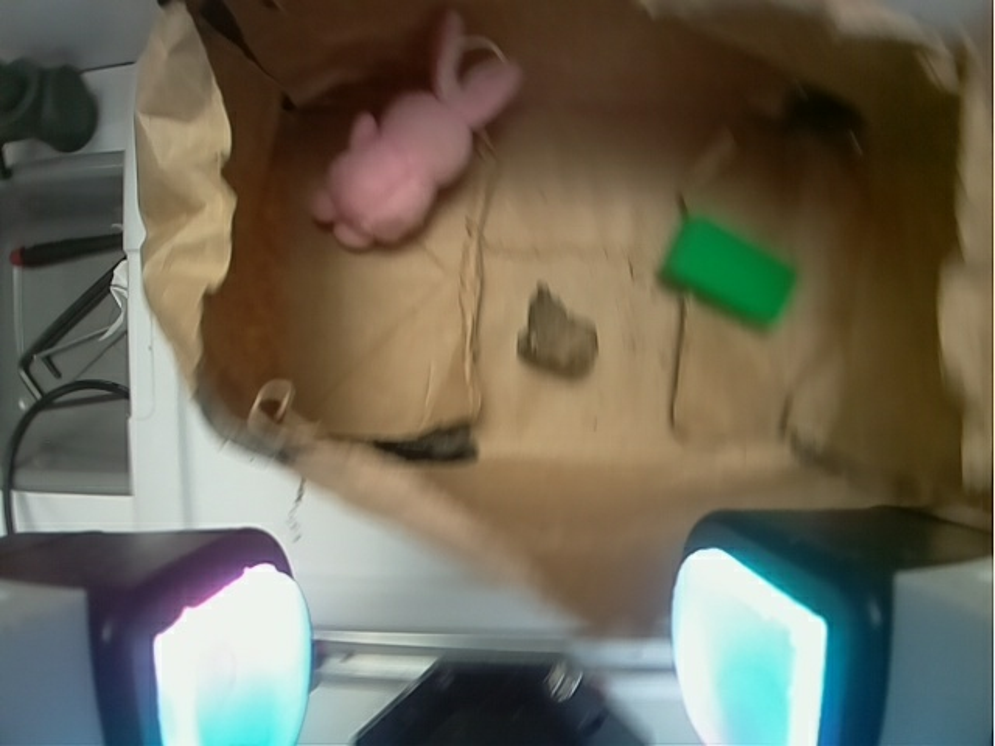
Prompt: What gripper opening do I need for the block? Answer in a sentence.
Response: The block measures 39 millimeters across.

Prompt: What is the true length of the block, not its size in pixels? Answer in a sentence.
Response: The span of the block along its longest direction is 68 millimeters.

